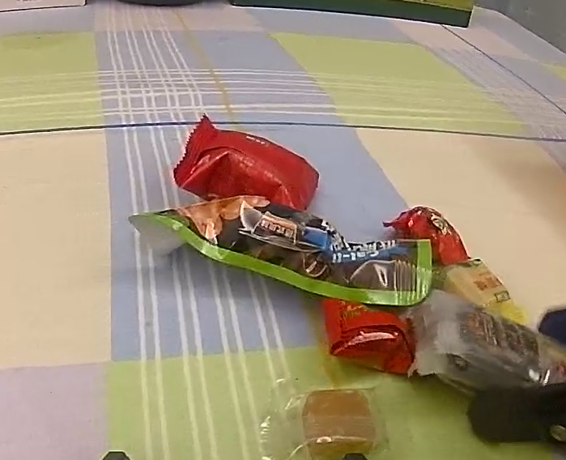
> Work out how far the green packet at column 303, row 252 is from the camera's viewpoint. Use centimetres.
It's about 21.9 centimeters away.
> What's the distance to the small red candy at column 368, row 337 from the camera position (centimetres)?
20.0 centimeters or so.
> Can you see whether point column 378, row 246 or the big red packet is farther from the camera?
The big red packet is more distant.
